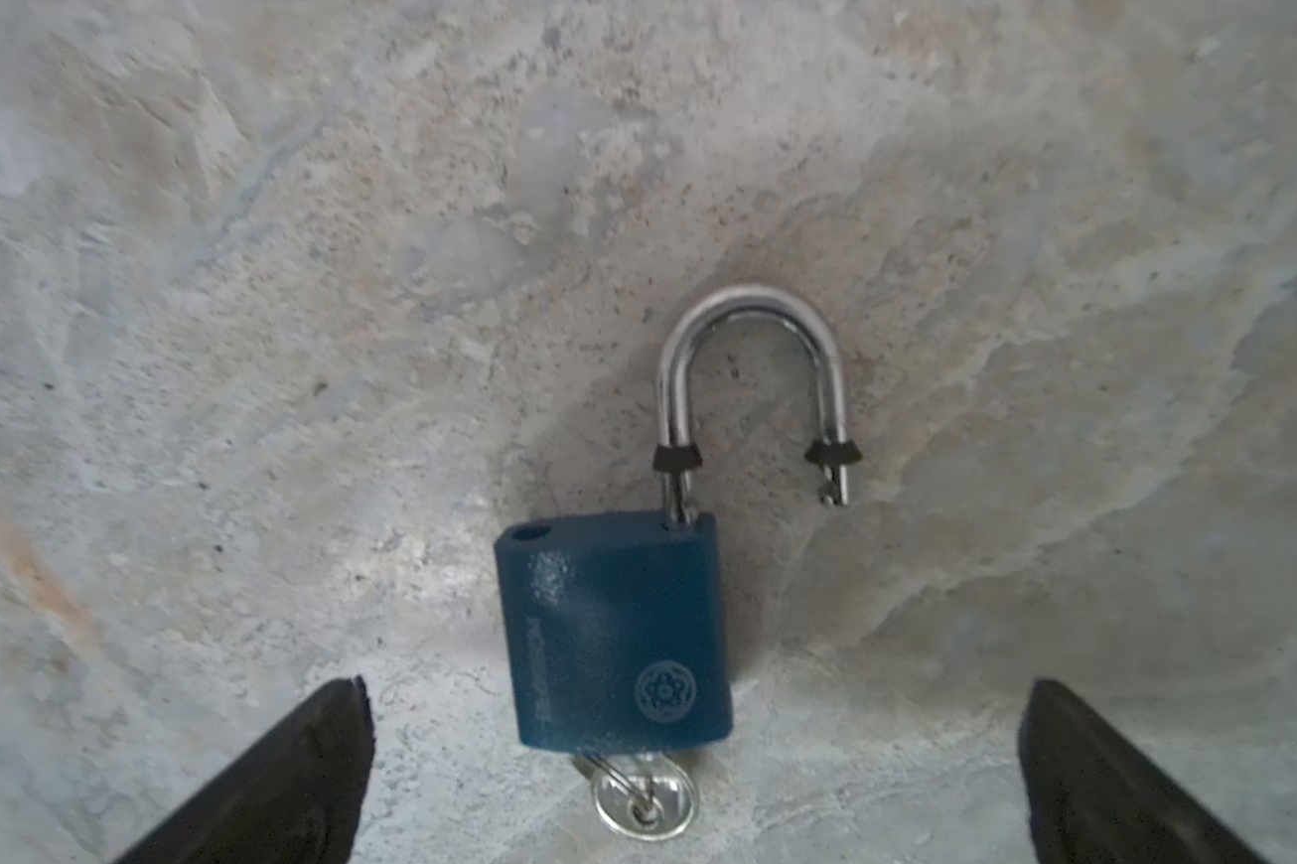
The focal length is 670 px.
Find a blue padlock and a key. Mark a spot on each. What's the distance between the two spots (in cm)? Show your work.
Blue padlock: pixel (616, 627), depth: about 10.9 cm
Key: pixel (644, 800), depth: about 12.7 cm
Offset across the image: about 3.8 cm
Depth offset = 12.7 - 10.9 = 1.8 cm
Distance = sqrt(offset across the image^2 + depth offset^2) = sqrt(3.8^2 + 1.8^2) = 4.2 cm
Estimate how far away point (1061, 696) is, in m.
0.086
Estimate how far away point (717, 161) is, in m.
0.111
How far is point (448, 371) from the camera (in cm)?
12.0
